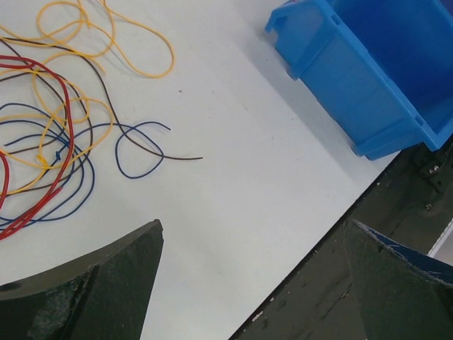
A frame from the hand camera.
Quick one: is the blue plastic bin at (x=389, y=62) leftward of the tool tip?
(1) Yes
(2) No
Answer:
(2)
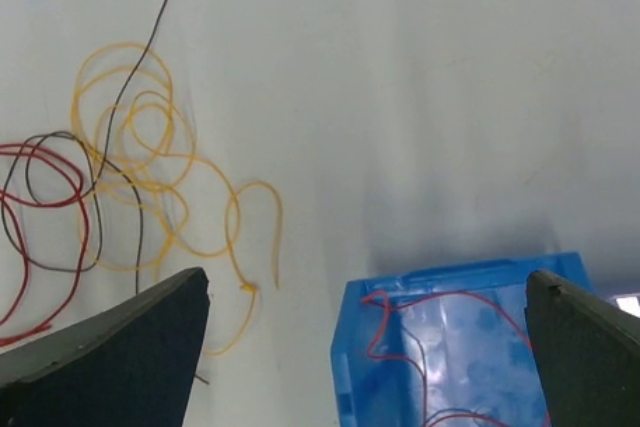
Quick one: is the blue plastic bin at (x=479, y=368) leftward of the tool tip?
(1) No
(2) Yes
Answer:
(1)
